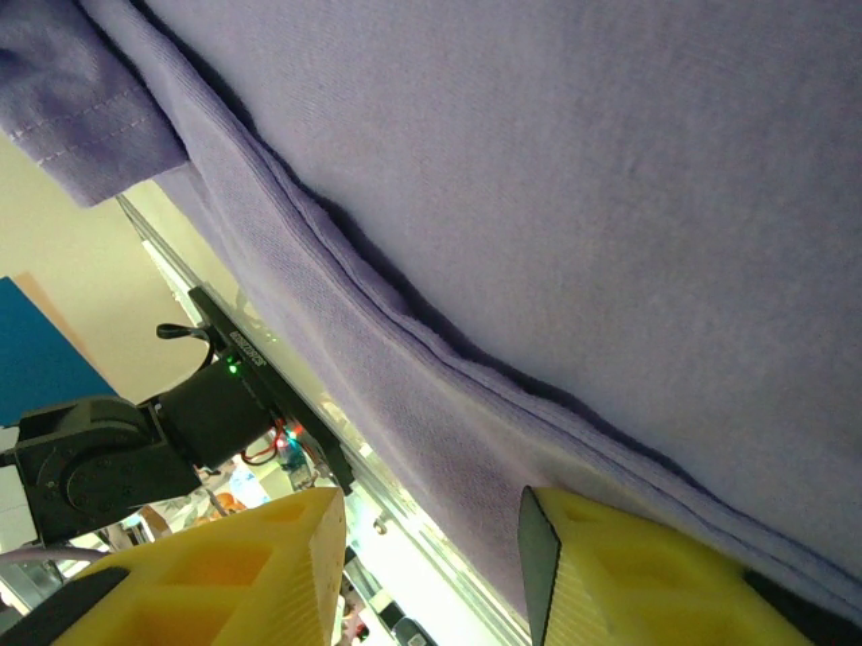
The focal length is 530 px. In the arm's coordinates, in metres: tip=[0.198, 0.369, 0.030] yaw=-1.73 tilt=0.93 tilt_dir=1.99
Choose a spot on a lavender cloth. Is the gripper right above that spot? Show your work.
Lavender cloth: at (566, 202)
Where the gripper would land: (496, 458)
Offset right in the image ~ 0.000 m
Offset up in the image ~ 0.060 m
Image right, in the arm's axes = (cos(yaw), sin(yaw)) = (cos(-1.73), sin(-1.73)) = (-0.159, -0.987)
Image up, in the arm's axes = (-sin(yaw), cos(yaw)) = (0.987, -0.159)
Move = offset right * image right + offset up * image up = 0.000 * (-0.159, -0.987) + 0.060 * (0.987, -0.159) = (0.059, -0.010) m
Target = tip + move = (0.198, 0.369) + (0.059, -0.010) = (0.257, 0.359) m
Distance to move = sqrt(0.059**2 + (-0.010)**2) = 0.060 m
Lined up (within 0.02 m)? 0.060 >= 0.02, so no
